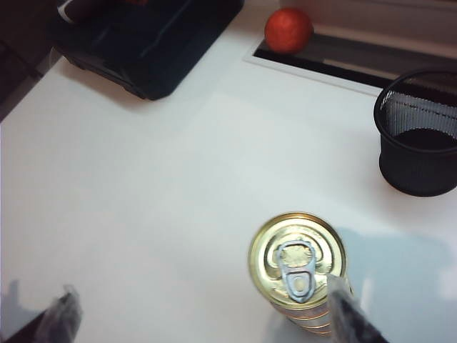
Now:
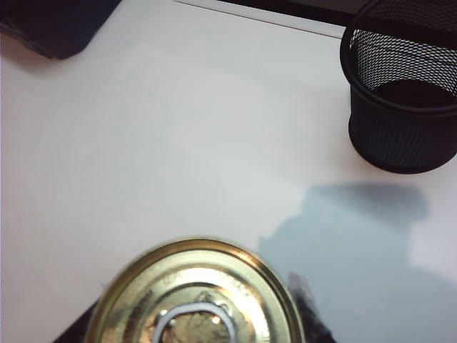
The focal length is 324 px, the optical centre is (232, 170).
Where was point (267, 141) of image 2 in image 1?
[316, 169]
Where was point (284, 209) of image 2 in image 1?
[329, 219]
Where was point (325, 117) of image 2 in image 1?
[361, 154]
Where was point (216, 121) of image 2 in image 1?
[277, 152]
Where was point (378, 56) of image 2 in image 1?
[401, 110]
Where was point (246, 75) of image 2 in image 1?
[300, 120]
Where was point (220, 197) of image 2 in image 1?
[279, 209]
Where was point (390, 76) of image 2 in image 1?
[409, 126]
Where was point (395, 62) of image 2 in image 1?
[414, 117]
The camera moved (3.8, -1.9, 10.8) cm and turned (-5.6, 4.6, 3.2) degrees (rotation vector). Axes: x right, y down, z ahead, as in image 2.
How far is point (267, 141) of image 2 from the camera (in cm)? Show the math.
Match in image 1: (316, 169)
Lens distortion: small
Corrected for the turn = (316, 169) rotated by (5.6, -4.6, -3.2) degrees = (288, 134)
Shift in x = 288 - 267 = 21 px
Pixels from centre = 288 - 232 = 56 px
Depth = (focal length * move right - pixels from centre * move ahead) / shift = (324 * 3.8 - 56 * 10.8) / 21 = (1231.2 - 604.8) / 21 = 626.4 / 21 = 29.8 cm
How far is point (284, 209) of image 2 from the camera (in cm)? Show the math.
Match in image 1: (329, 219)
Lens distortion: small
Corrected for the turn = (329, 219) rotated by (5.6, -4.6, -3.2) degrees = (302, 182)
Shift in y = 182 - 209 = -27 px
Pixels from centre = 182 - 170 = 12 px
Depth = (focal length * move down - pixels from centre * move ahead) / shift = (324 * (-1.9) - 12 * 10.8) / (-27) = (-615.6 - 129.6) / (-27) = -745.2 / (-27) = 27.6 cm
